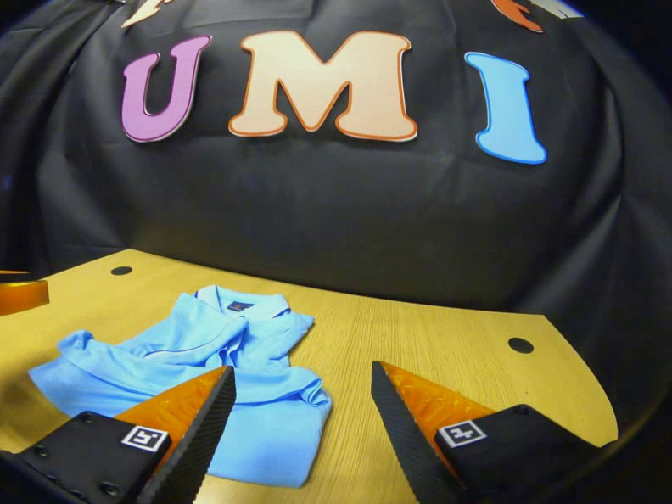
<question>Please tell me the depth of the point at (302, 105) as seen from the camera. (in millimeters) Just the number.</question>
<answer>440</answer>
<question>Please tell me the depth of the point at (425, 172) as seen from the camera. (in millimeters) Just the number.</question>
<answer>454</answer>
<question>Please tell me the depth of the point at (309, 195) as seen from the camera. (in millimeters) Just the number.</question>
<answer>493</answer>
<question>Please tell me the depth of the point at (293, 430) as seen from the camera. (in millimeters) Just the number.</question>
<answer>206</answer>
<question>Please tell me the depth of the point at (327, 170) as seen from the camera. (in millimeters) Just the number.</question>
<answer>474</answer>
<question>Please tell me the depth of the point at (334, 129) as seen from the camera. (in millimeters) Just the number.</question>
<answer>450</answer>
